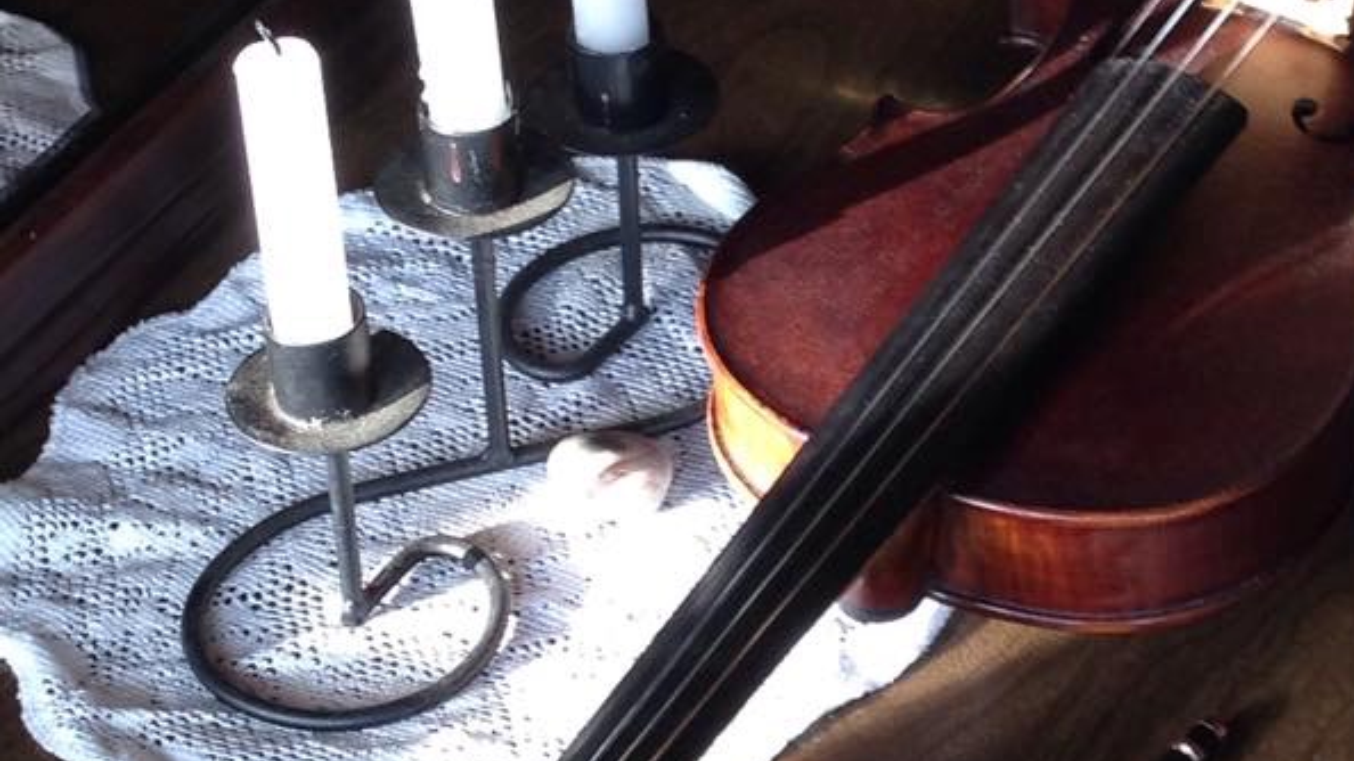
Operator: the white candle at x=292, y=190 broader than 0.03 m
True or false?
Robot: False.
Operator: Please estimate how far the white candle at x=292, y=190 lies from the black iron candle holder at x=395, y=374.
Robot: 0.052 m.
